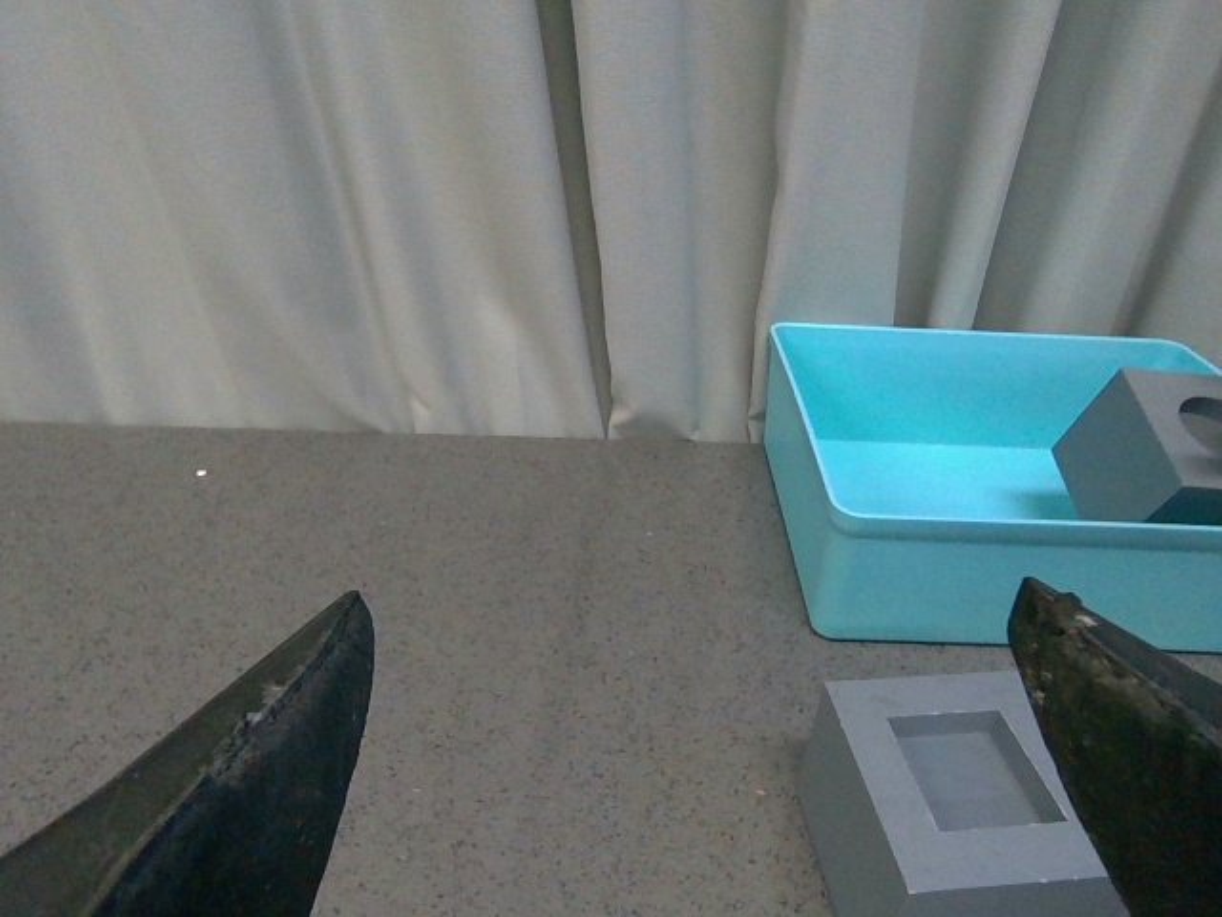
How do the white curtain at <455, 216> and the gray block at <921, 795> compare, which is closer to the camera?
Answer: The gray block
